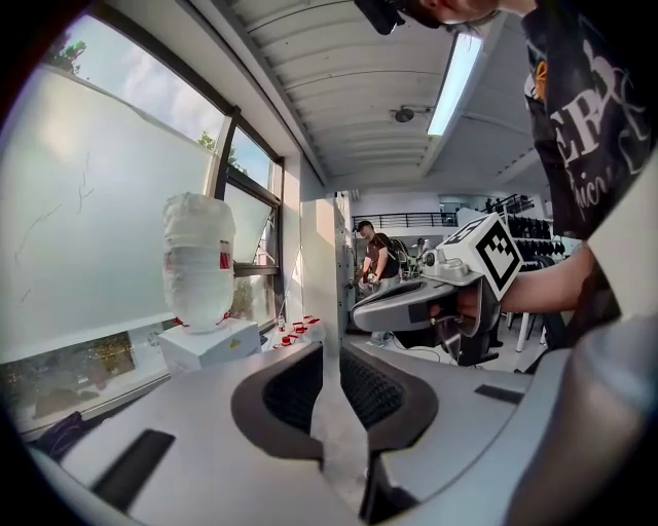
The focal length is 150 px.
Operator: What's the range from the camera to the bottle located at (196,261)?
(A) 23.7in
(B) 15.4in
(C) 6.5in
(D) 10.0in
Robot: B
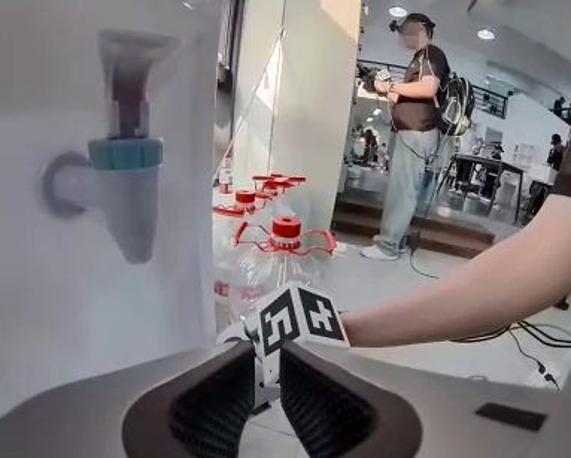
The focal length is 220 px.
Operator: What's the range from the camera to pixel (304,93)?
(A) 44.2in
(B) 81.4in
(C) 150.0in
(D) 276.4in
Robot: A
